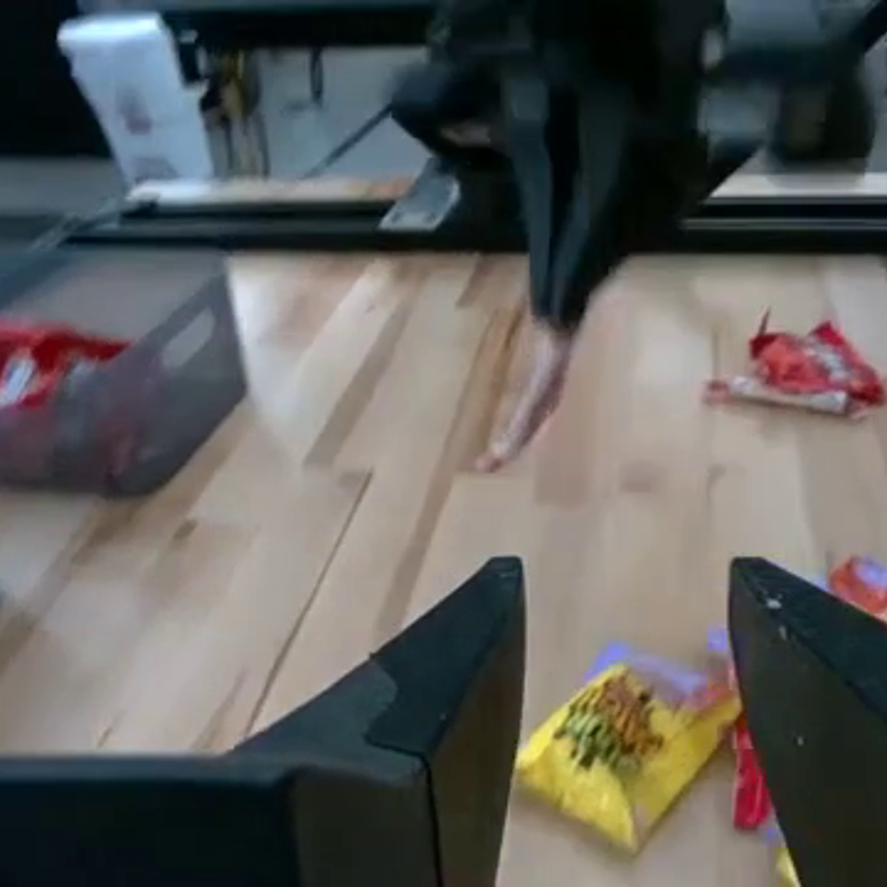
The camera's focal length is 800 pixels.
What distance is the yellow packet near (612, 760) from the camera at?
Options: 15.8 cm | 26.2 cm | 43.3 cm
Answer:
26.2 cm
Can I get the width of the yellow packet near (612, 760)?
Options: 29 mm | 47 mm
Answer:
47 mm
